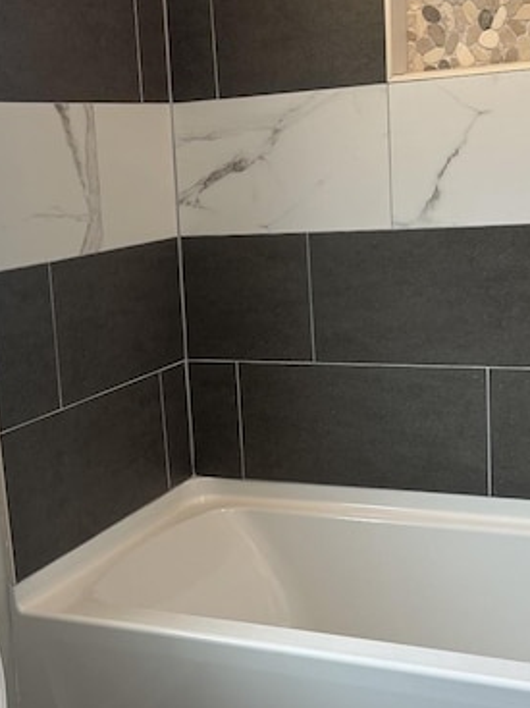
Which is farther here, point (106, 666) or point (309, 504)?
point (309, 504)

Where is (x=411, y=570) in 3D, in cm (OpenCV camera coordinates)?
(35, 51, 296)

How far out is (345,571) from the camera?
303 centimetres

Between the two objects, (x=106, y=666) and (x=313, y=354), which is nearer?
(x=106, y=666)

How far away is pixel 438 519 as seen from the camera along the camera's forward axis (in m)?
2.95

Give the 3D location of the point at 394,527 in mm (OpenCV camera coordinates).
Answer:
(305, 411, 2971)

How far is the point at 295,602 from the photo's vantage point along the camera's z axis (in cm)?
308

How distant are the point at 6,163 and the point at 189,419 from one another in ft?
3.20

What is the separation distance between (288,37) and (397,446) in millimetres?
990

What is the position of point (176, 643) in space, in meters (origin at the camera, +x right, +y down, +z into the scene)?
(-0.17, 0.56, 2.40)

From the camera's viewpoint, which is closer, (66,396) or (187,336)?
(66,396)

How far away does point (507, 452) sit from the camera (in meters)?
2.89

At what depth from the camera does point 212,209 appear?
3099mm

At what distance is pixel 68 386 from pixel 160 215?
561 mm

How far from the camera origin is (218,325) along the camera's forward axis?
3.16 m

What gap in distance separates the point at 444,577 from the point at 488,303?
2.12 ft

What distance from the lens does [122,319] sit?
2.91 metres

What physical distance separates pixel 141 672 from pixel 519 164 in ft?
4.41

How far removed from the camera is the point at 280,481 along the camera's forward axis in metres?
3.17

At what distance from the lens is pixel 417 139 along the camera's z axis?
2.84 metres

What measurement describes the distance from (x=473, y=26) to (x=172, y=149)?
2.54ft
